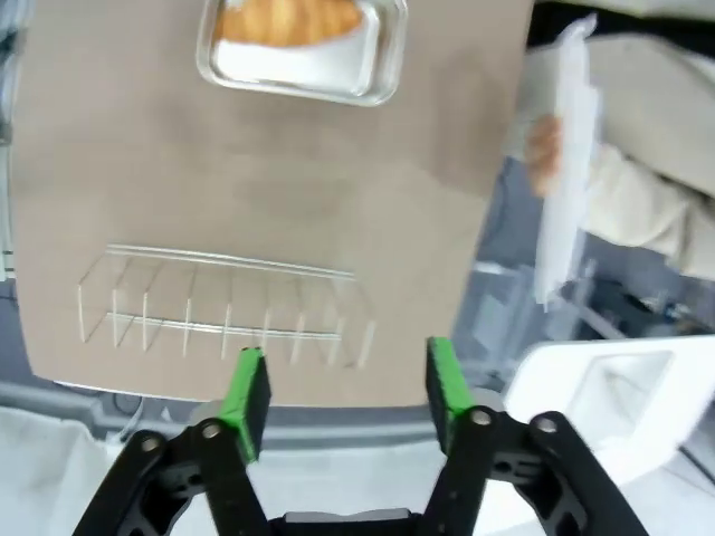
What is the Euclidean distance between the point at <337, 471> and the golden bread roll near <291, 20>?
A) 71.1 centimeters B) 169.4 centimeters C) 109.7 centimeters D) 261.5 centimeters
Answer:
B)
What is the Euclidean distance between the point at <258, 133> and the point at <350, 279>?
A) 20.4 centimeters B) 10.9 centimeters C) 38.2 centimeters D) 71.5 centimeters
Answer:
A)
What is the Euclidean distance between the point at <57, 238> and the point at <131, 219>?
A) 4.8 centimeters B) 10.0 centimeters
Answer:
B)
What is the Euclidean distance between the point at <188, 126> and the point at <506, 233>?
A) 80.9 centimeters B) 144.7 centimeters C) 45.2 centimeters D) 25.2 centimeters
Answer:
B)
Pick the farther one: the point at <131, 219> or the golden bread roll near <291, 20>.
A) the golden bread roll near <291, 20> B) the point at <131, 219>
Answer:
B)
is the point at <258, 133> behind the point at <350, 279> depth-wise
A) Yes B) No
Answer:
B)
